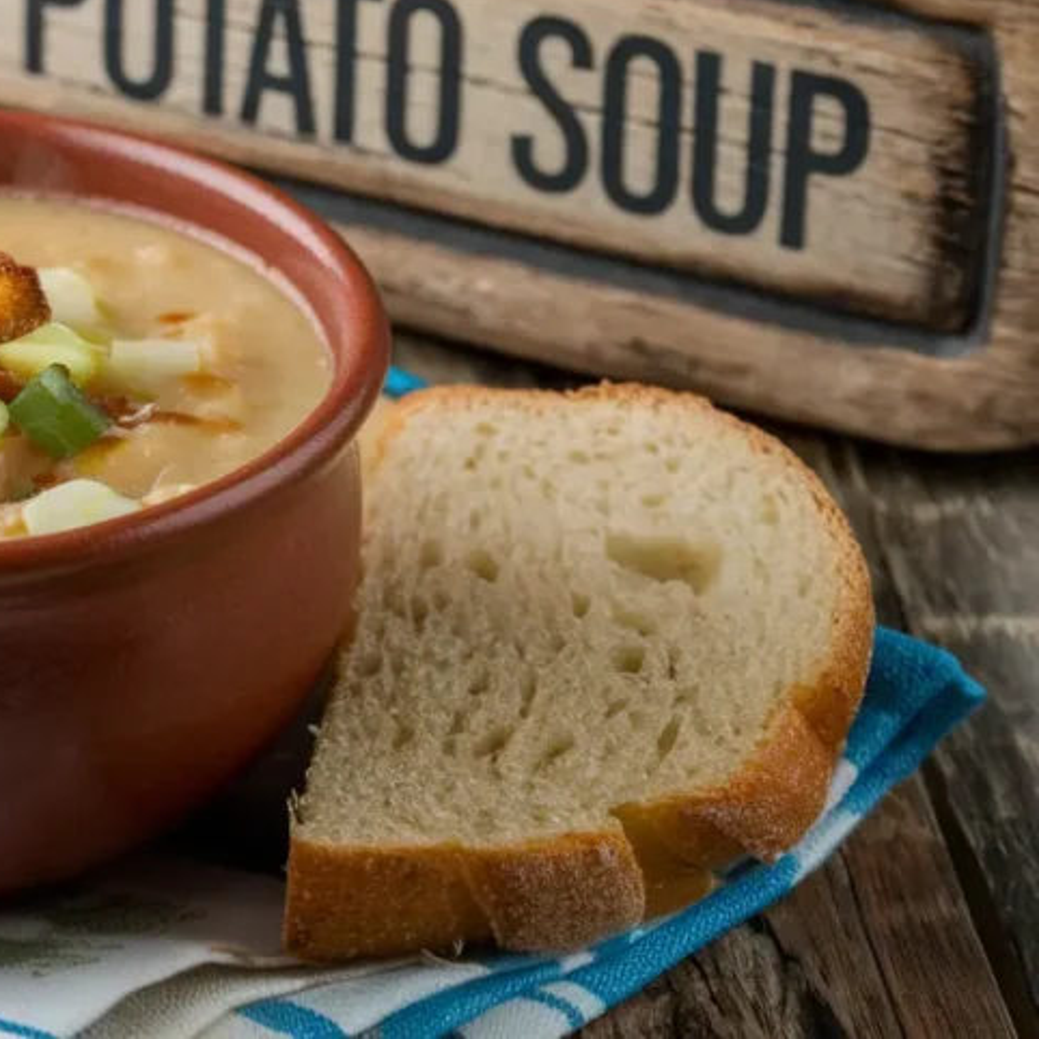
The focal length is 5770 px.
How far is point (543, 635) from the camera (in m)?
0.852
